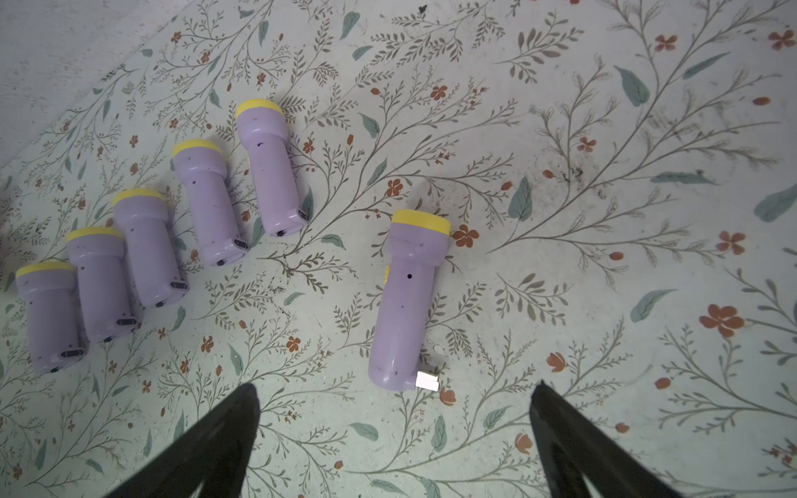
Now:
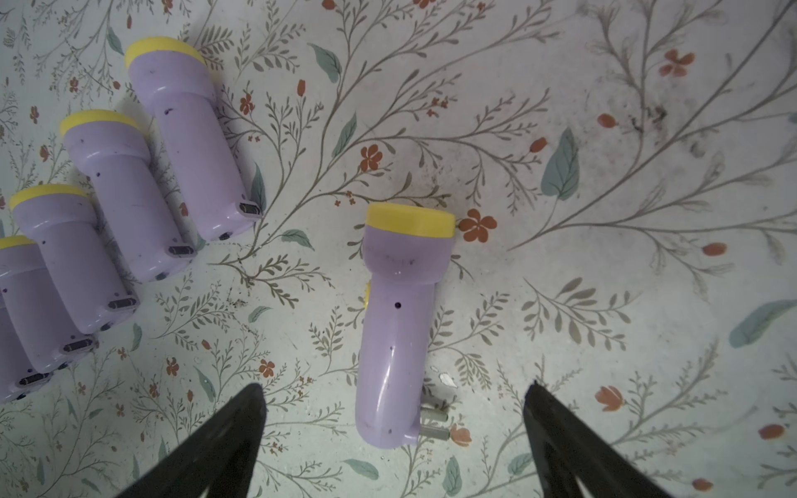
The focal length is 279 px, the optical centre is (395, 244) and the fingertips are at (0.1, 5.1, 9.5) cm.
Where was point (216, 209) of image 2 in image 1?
[281, 211]
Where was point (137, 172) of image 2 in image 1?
[218, 184]
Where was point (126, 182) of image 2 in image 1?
[211, 189]
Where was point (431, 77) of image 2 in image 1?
[439, 140]
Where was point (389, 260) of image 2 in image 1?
[406, 243]
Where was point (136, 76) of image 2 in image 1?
[244, 120]
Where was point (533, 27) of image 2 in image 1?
[504, 117]
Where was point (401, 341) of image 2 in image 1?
[410, 303]
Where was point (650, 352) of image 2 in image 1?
[581, 326]
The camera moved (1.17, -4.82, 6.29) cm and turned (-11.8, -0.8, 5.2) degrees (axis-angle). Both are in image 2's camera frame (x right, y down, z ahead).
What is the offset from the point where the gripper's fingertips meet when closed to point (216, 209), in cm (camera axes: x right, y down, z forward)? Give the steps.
In image 1: (281, 211)
Lens distortion: small
With the camera's turn undone = (281, 211) rotated by (11.8, 0.8, -5.2) degrees = (275, 162)
Disparity in x = 275 - 216 = 59 px
Pixels from centre = 275 - 395 = -120 px
Depth = (focal length * move right - pixels from centre * move ahead) / disparity = (279 * 1.17 - (-120) * 6.29) / 59 = (326.43 - (-754.8)) / 59 = 1081.23 / 59 = 18.3 cm
Right of the camera ~ -11.8 cm
Down from the camera ~ -2.1 cm
Offset = (right, down, depth) - fingertips = (-11.8, -2.1, 18.3) - (0.1, 5.1, 9.5) = (-11.9, -7.2, 8.8) cm
Between the fingers? no
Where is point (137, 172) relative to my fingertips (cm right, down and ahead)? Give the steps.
In image 1: (218, 184)
Lens distortion: small
With the camera's turn undone = (218, 184) rotated by (11.8, 0.8, -5.2) degrees = (205, 139)
Disparity in x = 205 - 137 = 68 px
Pixels from centre = 205 - 395 = -190 px
Depth = (focal length * move right - pixels from centre * move ahead) / disparity = (279 * 1.17 - (-190) * 6.29) / 68 = (326.43 - (-1195.1)) / 68 = 1521.53 / 68 = 22.4 cm
Right of the camera ~ -20.8 cm
Down from the camera ~ -5.4 cm
Offset = (right, down, depth) - fingertips = (-20.8, -5.4, 22.4) - (0.1, 5.1, 9.5) = (-20.9, -10.5, 12.9) cm
Between the fingers? no
